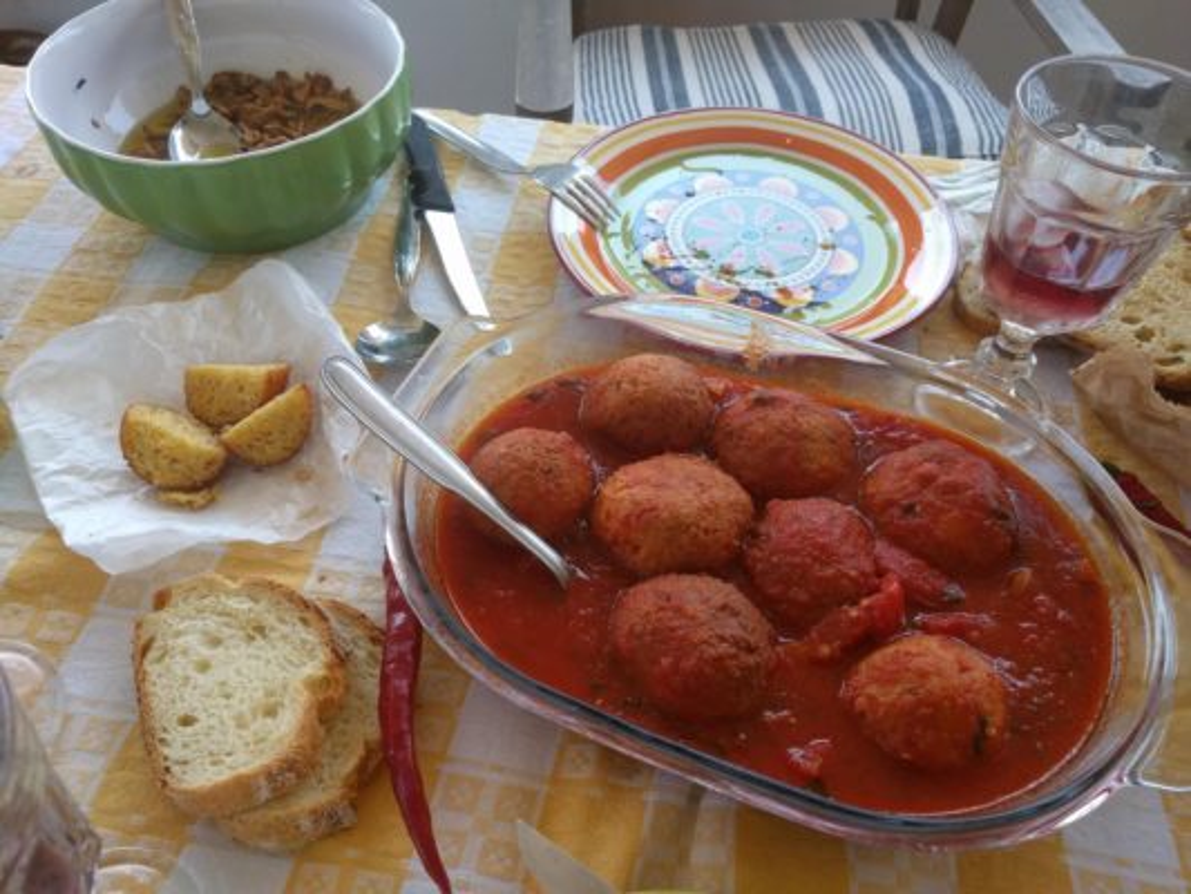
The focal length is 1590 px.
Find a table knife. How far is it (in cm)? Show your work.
Position in the image: (441, 217)
Edges: (410, 121), (474, 316)
Size in pixels = √((474 − 410)² + (316 − 121)²) = 205 px
Real size ≈ 12.6 cm
Depth = focal length × real size ÷ size in pixels = 1590 × 12.6 ÷ 205 = 97.7 cm
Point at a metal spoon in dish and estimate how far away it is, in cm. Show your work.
Position in the image: (430, 457)
Edges: (325, 363), (570, 577)
Size in pixels = √((570 − 325)² + (577 − 363)²) = 325 px
Real size ≈ 15.3 cm
Depth = focal length × real size ÷ size in pixels = 1590 × 15.3 ÷ 325 = 74.9 cm
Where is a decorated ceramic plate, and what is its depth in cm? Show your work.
Position in the image: (765, 222)
Edges: (555, 204), (957, 249)
Size in pixels = √((957 − 555)² + (249 − 204)²) = 405 px
Real size ≈ 25.1 cm
Depth = focal length × real size ÷ size in pixels = 1590 × 25.1 ÷ 405 = 98.5 cm
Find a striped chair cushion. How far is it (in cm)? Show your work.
Position in the image: (798, 79)
Edges: (575, 61), (1004, 110)
Size in pixels = √((1004 − 575)² + (110 − 61)²) = 432 px
Real size ≈ 36.4 cm
Depth = focal length × real size ÷ size in pixels = 1590 × 36.4 ÷ 432 = 134.0 cm
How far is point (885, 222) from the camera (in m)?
0.986
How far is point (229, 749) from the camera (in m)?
0.704
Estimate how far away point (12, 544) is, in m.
0.793
